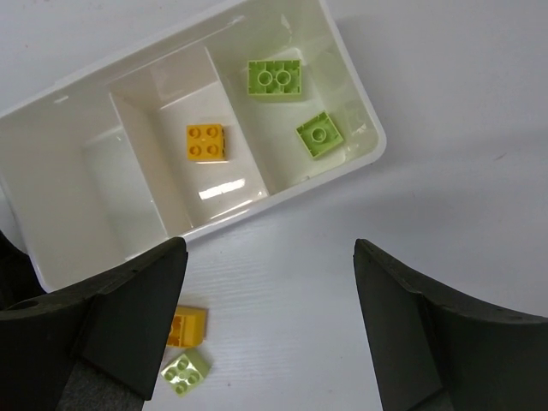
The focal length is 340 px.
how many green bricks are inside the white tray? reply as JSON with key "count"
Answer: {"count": 2}
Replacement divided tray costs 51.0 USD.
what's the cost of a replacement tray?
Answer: 51.0 USD
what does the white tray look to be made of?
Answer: plastic
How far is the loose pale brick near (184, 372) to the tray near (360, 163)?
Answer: about 25 cm
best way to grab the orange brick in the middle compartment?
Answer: from above, pinching opposite sides
